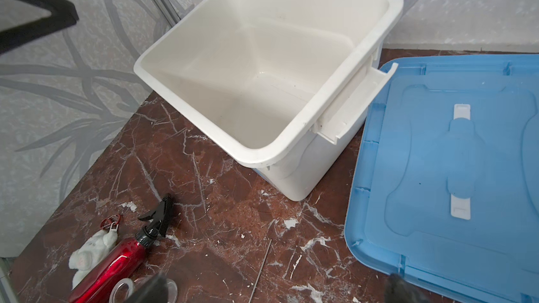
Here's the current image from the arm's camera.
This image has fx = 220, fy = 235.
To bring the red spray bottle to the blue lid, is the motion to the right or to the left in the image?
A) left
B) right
B
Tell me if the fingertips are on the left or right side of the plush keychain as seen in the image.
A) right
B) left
A
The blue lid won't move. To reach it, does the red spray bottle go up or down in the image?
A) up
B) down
A
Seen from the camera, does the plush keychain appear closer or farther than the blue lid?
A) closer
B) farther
B
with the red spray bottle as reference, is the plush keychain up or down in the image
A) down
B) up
B
